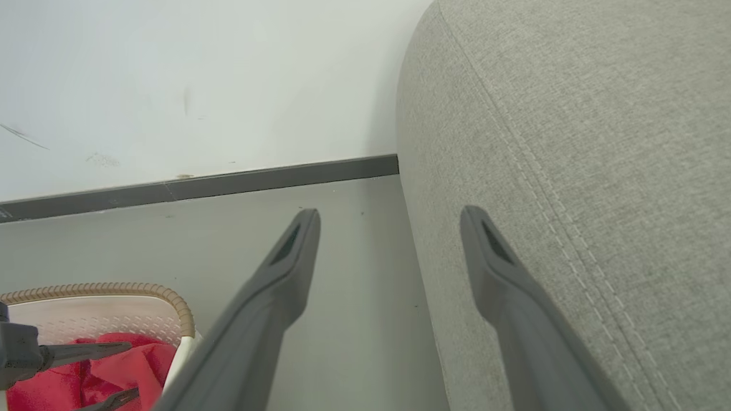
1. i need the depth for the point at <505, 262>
approx. 8 centimetres
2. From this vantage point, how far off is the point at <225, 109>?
approx. 49 centimetres
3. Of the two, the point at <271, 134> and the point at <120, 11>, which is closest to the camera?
the point at <120, 11>
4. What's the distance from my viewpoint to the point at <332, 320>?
approx. 46 centimetres
